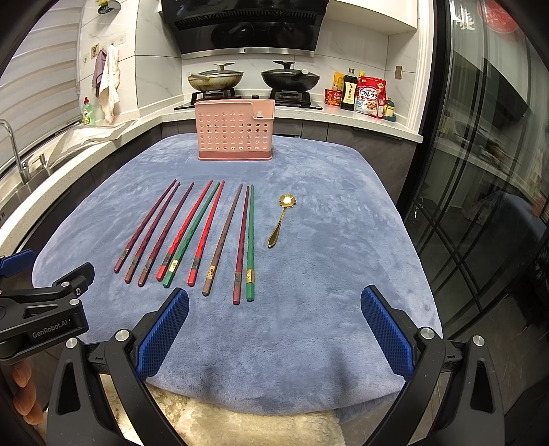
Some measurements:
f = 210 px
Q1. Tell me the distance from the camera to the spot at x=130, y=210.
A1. 12.7 inches

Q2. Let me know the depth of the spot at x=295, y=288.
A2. 9.4 inches

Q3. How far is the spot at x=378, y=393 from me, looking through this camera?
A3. 5.6 inches

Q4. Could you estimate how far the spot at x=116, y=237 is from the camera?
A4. 10.7 inches

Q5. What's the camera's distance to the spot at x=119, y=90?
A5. 26.8 inches

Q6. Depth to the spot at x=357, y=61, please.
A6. 41.1 inches

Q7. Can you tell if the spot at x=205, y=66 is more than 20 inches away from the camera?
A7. yes

